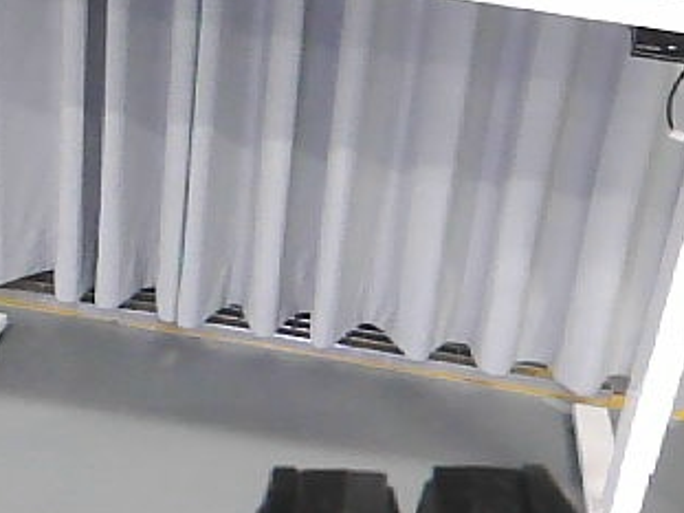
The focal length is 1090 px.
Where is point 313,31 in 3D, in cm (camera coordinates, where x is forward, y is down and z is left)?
(177.3, -36.5, 4.5)

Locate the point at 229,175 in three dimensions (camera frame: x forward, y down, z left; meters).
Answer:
(1.895, -0.141, 0.193)

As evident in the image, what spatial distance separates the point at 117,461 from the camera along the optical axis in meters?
1.665

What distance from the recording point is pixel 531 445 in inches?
71.94

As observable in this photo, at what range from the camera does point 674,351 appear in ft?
4.656

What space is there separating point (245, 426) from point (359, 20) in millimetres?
677

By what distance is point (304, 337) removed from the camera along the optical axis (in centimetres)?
199.7

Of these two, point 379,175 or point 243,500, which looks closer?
point 243,500

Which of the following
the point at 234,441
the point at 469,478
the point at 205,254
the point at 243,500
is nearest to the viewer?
the point at 469,478

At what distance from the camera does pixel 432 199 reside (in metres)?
1.849

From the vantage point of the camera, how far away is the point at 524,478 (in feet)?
0.370

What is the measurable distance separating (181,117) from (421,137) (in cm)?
40.0

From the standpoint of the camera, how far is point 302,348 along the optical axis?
1.997 m

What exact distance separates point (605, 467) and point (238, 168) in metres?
0.799

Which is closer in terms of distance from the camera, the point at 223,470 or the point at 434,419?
the point at 223,470

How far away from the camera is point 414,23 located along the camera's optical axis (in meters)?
1.754

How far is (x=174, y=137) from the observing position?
72.63 inches

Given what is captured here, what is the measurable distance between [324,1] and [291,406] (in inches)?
26.50

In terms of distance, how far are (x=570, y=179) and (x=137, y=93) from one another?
0.744 meters

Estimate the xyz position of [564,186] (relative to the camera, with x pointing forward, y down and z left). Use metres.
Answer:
(1.841, -0.121, -0.381)

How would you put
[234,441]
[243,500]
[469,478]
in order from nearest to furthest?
[469,478] < [243,500] < [234,441]

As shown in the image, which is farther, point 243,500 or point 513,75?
point 513,75

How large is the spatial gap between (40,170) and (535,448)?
99.2cm
